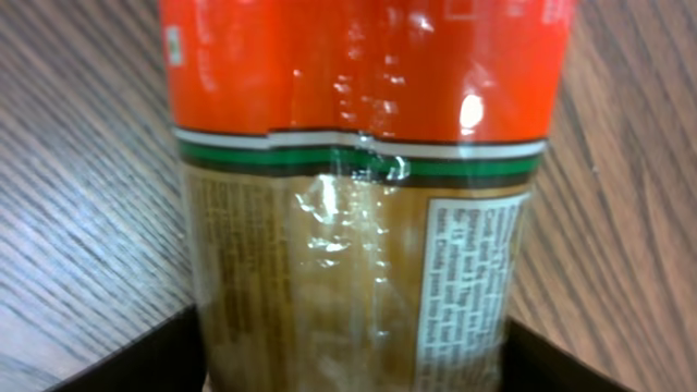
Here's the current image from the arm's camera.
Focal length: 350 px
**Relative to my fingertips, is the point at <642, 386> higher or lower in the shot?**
lower

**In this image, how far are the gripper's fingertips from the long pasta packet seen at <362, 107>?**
about 0.063 meters

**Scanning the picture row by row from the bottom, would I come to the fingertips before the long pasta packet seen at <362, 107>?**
yes

